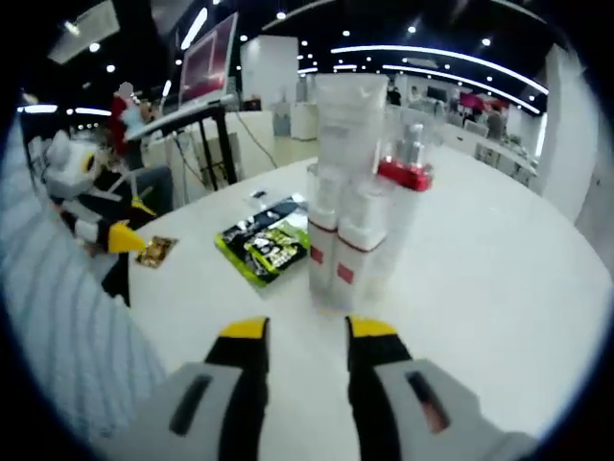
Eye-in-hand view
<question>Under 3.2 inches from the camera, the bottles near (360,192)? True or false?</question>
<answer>false</answer>
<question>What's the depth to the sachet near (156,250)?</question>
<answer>Its depth is about 9.7 inches.</answer>
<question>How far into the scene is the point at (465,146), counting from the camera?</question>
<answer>Somewhere near 53.5 inches.</answer>
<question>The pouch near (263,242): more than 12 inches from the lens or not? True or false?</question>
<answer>false</answer>
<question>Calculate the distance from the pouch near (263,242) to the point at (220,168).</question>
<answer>Roughly 81.4 inches.</answer>
